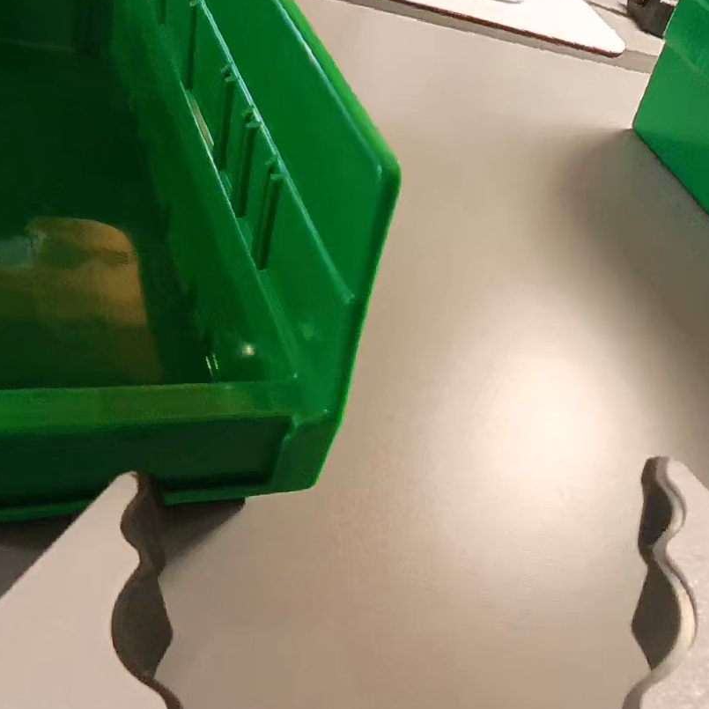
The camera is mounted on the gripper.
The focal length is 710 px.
What's the front-to-back distance from pixel (284, 173) to the grey table at pixel (474, 260), relative to the camera? (Unit: centimeters) 15.6 cm.
What's the front-to-back distance from pixel (350, 194) to pixel (498, 149), relative to the camera? (Unit: centimeters) 28.0 cm.
What's the front-to-back distance from pixel (104, 600) to pixel (439, 7), relative to the camera? (Unit: centimeters) 48.6 cm.
Give me the depth of pixel (132, 7). (Unit: centimeters) 33.5 cm.
Now find how far the grey table at pixel (474, 260) is from pixel (350, 194). (Unit: centimeters) 19.3 cm.
